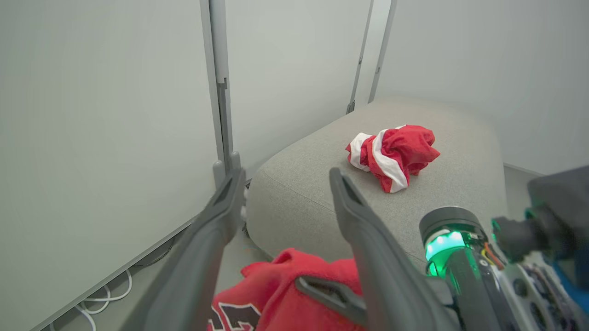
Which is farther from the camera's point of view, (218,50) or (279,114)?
(279,114)

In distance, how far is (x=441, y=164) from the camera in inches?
21.82

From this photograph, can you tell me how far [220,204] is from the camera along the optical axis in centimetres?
8.2

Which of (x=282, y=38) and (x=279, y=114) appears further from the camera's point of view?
(x=279, y=114)

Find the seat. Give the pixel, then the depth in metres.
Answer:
[299,197], 0.485 metres

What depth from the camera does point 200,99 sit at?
2.039 ft

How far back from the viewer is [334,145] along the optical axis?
62.5 centimetres

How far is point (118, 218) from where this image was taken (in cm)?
53.4

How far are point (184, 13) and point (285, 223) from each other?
535mm

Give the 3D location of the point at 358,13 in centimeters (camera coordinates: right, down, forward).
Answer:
(36.4, -80.7, 123.0)

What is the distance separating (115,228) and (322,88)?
3.385ft

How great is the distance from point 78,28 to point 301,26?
70.3cm

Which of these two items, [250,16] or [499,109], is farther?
[499,109]

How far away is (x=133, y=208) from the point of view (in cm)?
56.0

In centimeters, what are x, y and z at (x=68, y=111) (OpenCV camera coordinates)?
(-41.0, -8.6, 39.4)

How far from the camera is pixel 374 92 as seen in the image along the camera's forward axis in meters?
1.468

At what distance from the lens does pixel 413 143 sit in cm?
43.1

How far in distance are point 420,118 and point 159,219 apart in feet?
3.135
